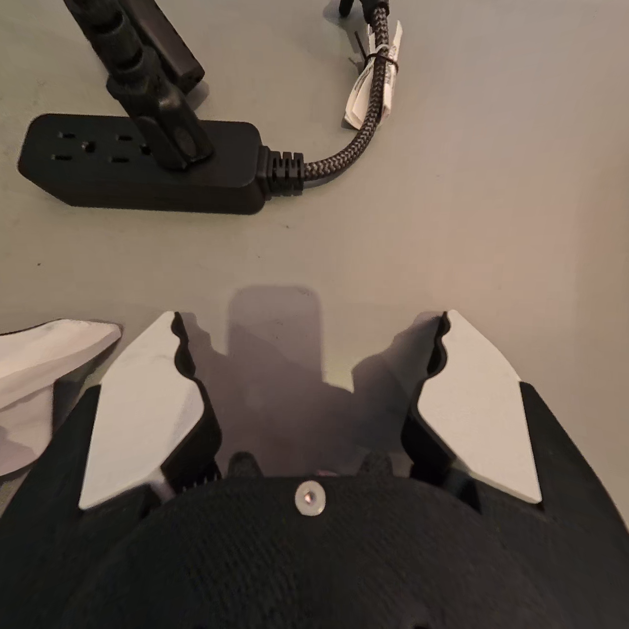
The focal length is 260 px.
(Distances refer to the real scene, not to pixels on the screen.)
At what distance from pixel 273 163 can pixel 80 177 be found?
0.10 m

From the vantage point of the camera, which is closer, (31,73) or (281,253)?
(281,253)

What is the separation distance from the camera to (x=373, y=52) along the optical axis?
0.15 meters

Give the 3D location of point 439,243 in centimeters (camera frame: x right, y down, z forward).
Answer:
(7.0, -4.0, 14.8)

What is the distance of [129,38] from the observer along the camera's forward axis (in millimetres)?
86

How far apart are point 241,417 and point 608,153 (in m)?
0.26

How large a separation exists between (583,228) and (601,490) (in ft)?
0.51

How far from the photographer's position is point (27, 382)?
100 mm

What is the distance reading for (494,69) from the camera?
17.0 centimetres

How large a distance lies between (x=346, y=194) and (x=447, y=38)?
134mm

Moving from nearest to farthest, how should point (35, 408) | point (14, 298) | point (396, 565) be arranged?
point (396, 565), point (35, 408), point (14, 298)

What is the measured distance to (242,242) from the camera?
149 mm

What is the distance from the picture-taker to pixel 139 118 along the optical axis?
0.10 meters

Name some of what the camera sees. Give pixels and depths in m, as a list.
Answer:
- white tag (360, 100): 0.155 m

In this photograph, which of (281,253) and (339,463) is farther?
(281,253)

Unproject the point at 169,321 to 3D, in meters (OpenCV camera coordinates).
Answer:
(-0.060, 0.003, 0.109)

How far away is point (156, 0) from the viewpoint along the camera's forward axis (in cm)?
18.2

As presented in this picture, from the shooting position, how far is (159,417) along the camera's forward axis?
0.229 feet
